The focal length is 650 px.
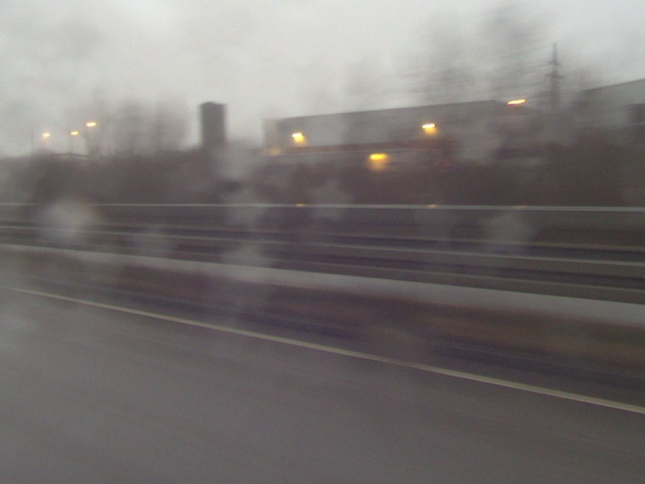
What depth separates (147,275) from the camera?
33.6 feet

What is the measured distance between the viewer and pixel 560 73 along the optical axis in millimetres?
23886

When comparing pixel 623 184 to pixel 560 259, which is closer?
pixel 560 259

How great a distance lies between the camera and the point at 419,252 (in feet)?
21.3

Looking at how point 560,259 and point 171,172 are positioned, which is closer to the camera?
point 560,259

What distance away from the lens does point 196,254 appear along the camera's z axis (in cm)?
846

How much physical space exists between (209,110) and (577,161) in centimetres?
5198

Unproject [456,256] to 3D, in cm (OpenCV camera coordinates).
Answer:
(125, 12, 626)

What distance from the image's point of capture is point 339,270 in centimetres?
704

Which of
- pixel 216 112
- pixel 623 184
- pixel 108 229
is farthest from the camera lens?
pixel 216 112

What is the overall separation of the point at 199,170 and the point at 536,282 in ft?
82.5

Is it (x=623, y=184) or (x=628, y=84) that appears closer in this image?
(x=623, y=184)

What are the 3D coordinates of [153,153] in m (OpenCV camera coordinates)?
(-8.42, -4.28, 31.56)

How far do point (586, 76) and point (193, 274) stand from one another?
1924cm

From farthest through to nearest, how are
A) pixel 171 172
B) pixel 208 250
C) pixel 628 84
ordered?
pixel 171 172, pixel 628 84, pixel 208 250

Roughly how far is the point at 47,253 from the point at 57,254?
804 mm

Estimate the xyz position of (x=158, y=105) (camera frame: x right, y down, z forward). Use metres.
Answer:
(-8.58, -6.96, 33.08)

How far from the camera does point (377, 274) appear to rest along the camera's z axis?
685 cm

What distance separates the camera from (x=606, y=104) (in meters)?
20.4

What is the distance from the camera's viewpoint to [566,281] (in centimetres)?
563

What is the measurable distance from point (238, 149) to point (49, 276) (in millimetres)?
22727

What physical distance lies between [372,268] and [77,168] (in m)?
34.3

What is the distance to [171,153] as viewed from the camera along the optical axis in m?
30.6
